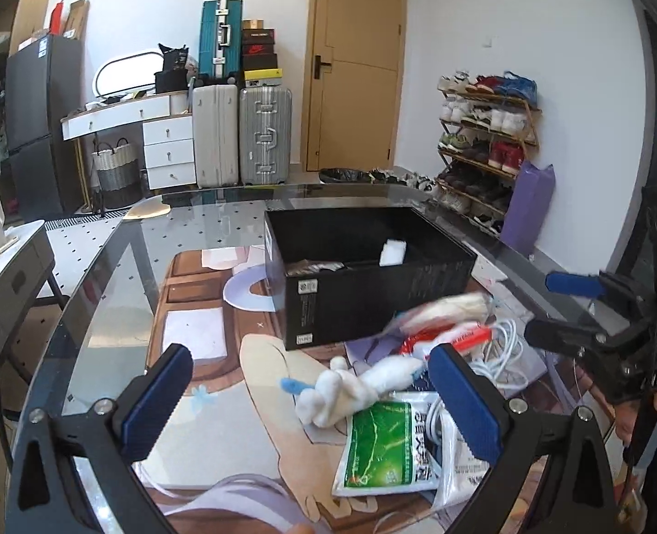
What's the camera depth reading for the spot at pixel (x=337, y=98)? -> 2.12 m
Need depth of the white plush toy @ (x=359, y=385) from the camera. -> 0.16 m
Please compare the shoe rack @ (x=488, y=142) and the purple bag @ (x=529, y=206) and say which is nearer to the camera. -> The purple bag
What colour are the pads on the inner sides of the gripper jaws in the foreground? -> The pads on the gripper jaws are blue.
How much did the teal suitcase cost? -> The price of the suitcase cannot be determined from the photo.
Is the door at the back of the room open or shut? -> It is shut.
